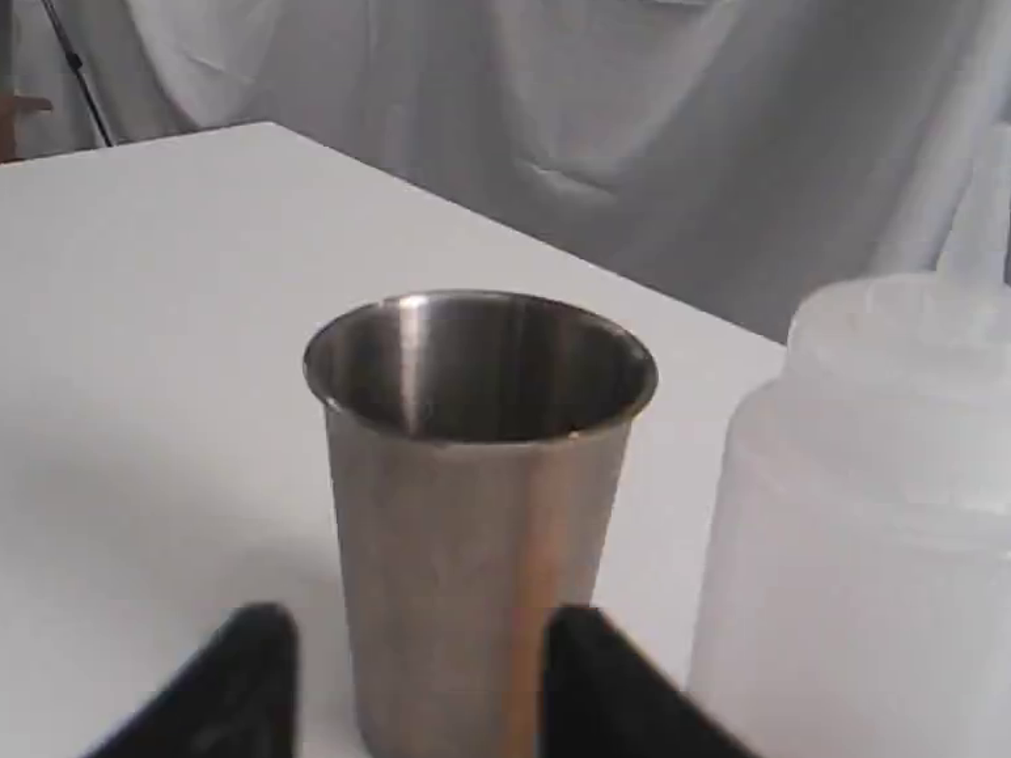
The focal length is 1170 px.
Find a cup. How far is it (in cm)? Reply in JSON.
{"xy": [473, 523], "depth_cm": 27.2}
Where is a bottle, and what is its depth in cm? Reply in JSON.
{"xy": [906, 551], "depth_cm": 19.9}
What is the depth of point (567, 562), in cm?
29.1
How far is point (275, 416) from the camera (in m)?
0.514
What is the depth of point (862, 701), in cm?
21.4
